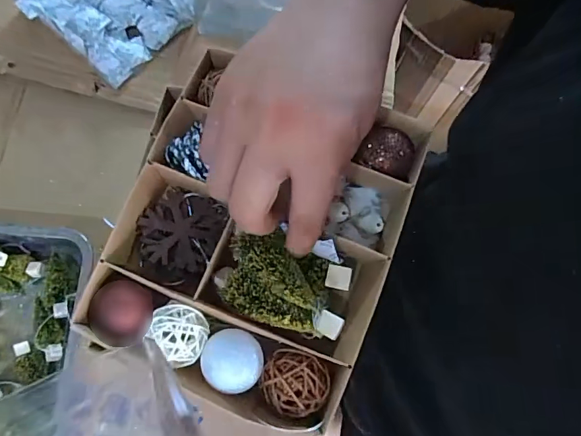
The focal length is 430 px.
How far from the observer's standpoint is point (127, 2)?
0.585 meters

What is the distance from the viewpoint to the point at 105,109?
1.866 feet

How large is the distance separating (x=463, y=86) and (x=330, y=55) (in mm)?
651

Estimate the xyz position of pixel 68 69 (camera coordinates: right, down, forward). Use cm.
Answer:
(-30.3, -20.3, 57.9)

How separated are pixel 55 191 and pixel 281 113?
0.475m

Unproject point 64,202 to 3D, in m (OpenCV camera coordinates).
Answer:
(-0.304, -0.020, 0.562)

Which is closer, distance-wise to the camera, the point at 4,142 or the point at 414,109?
the point at 4,142

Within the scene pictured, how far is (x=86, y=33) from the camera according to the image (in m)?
0.572

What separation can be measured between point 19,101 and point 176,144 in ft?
1.255

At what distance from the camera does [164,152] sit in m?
0.290

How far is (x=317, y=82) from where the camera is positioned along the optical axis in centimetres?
20.4

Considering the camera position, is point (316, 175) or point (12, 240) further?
point (12, 240)

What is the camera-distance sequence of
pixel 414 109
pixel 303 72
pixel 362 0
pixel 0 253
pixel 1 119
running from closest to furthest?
pixel 303 72 → pixel 362 0 → pixel 0 253 → pixel 1 119 → pixel 414 109

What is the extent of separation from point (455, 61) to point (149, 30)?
478 mm

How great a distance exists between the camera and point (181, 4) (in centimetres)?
59.9

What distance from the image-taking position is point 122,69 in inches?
22.41

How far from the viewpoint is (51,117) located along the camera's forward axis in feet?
1.795

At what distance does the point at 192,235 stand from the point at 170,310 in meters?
0.057

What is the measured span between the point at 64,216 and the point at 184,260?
33.9cm

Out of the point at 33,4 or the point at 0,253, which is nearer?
the point at 0,253

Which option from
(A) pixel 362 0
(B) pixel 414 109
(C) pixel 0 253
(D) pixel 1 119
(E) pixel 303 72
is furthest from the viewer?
(B) pixel 414 109

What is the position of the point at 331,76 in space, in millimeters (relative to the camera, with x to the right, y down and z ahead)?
(18, -65, 208)

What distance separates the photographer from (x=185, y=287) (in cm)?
28.5
